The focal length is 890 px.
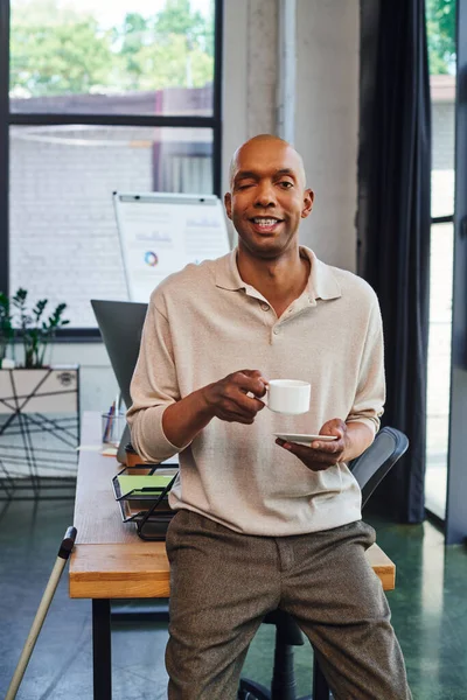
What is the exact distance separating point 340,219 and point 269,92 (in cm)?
84

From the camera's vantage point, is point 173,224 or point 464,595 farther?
point 173,224

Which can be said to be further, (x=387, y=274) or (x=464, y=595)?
(x=387, y=274)

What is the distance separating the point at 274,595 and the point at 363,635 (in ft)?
0.52

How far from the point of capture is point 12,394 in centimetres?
462

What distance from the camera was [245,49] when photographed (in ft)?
16.8

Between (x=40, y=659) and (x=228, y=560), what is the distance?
1428mm

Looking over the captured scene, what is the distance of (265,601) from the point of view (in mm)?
1488

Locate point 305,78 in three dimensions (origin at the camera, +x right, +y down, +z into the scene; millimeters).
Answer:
(402, -1521, 5000)

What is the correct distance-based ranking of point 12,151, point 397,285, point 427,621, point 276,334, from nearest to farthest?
point 276,334
point 427,621
point 397,285
point 12,151

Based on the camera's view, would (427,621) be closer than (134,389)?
No

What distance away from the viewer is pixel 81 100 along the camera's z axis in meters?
5.25

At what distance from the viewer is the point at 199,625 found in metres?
1.42

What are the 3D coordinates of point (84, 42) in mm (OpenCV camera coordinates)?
(-874, -1806, 5238)

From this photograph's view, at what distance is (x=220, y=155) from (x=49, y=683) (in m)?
3.45

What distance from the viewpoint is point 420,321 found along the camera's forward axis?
4203 mm

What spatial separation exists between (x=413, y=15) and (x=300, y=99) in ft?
3.23

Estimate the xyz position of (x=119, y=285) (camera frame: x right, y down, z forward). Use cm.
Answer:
(-67, -38, 529)

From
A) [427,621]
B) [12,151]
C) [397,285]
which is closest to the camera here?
[427,621]

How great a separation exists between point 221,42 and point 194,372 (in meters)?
4.06

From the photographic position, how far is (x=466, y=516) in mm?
3975

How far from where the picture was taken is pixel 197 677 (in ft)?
4.50

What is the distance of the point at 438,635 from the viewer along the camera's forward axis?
2.92 m
